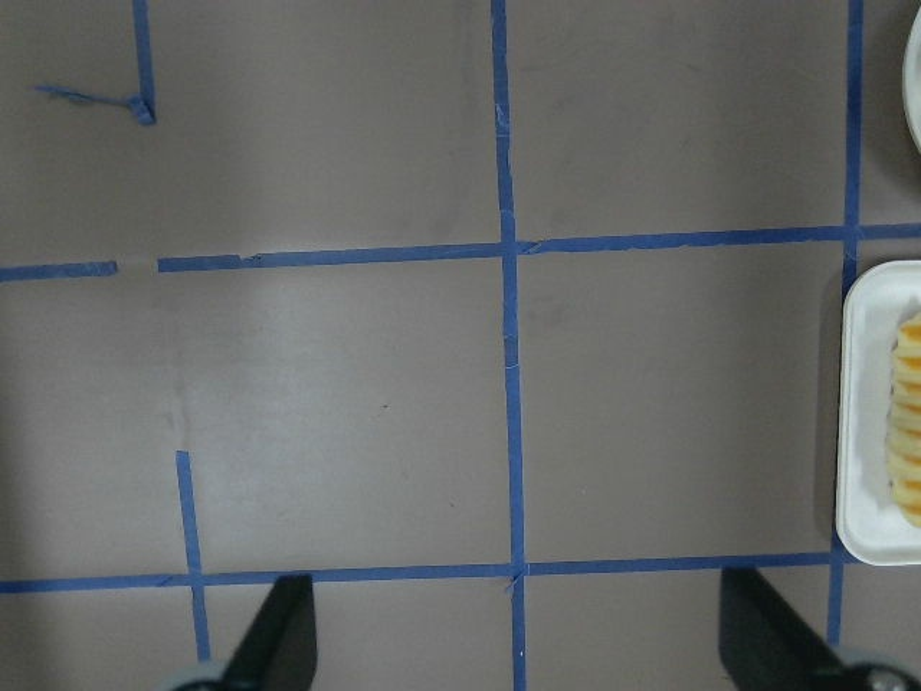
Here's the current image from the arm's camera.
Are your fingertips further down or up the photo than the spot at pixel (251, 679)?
up
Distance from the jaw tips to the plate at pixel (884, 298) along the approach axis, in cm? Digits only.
31.6
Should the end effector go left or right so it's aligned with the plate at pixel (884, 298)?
right
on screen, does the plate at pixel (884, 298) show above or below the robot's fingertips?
above
